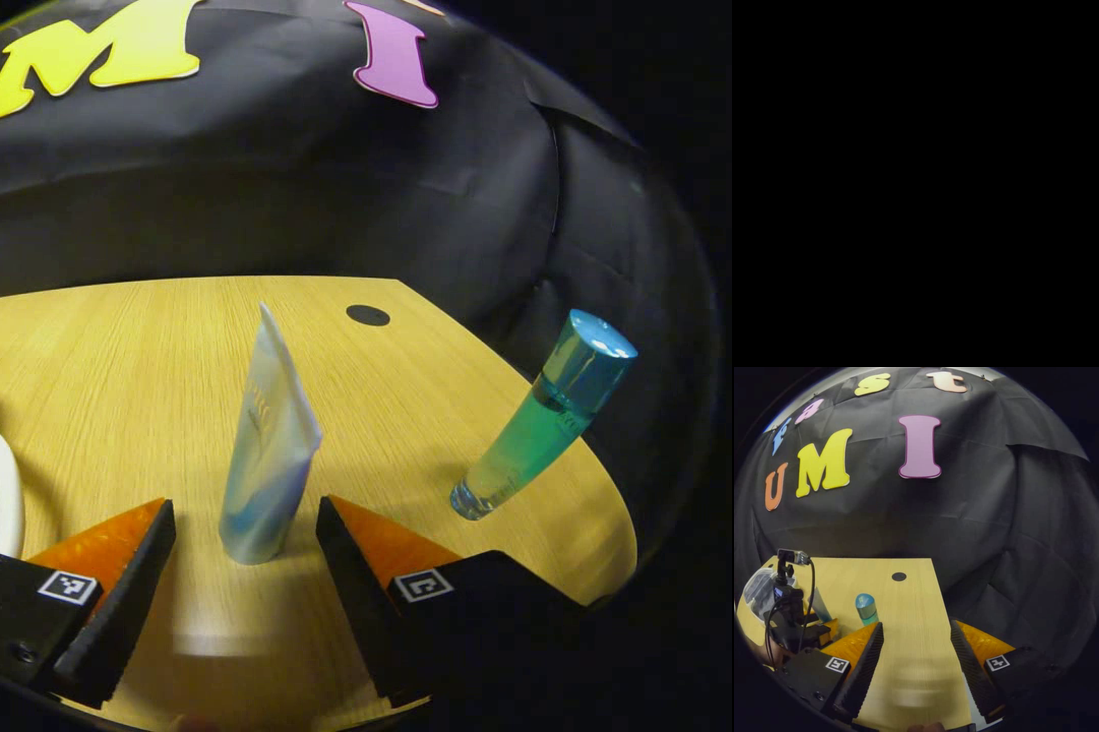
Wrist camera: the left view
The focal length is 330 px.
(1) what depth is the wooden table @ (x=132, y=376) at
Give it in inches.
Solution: about 7.9 inches
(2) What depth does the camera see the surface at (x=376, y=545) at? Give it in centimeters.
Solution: about 10.3 centimeters
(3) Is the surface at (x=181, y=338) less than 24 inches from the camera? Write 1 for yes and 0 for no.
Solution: 1
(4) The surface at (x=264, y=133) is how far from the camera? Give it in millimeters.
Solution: about 302 millimeters
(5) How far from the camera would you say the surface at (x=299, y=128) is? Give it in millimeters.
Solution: about 319 millimeters
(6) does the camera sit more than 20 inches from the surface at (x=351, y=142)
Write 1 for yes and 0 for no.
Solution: 0
